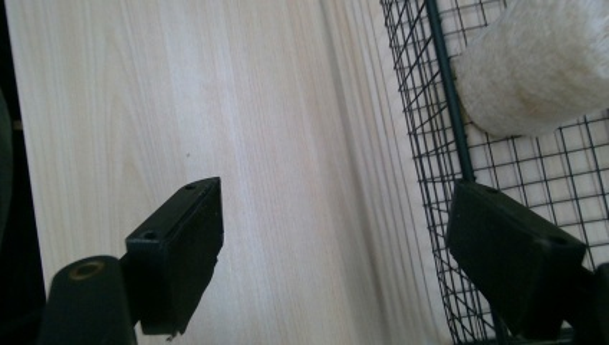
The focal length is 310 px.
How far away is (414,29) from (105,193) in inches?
8.52

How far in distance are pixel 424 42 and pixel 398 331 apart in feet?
0.55

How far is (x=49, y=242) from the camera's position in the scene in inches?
7.97

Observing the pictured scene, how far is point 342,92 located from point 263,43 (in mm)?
58

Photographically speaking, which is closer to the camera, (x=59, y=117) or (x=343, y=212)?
(x=343, y=212)

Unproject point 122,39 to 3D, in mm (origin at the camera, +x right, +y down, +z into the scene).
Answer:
(-118, -87, 203)

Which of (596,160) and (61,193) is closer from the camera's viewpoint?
(596,160)

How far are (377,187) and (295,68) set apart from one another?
3.42 inches

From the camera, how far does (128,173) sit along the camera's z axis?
19.9 centimetres

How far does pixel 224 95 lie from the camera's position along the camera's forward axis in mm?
194

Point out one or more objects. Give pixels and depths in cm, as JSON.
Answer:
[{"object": "cylinder", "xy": [536, 68], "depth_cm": 11.6}]

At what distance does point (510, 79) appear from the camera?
0.13 meters

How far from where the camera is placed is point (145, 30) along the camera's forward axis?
20.1 centimetres

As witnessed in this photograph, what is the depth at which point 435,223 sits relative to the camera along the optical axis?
17.8 cm

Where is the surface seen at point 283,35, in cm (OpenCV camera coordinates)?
(-1.2, -8.4, 19.1)

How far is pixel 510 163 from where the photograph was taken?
173mm

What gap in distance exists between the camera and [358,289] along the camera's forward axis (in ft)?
0.60
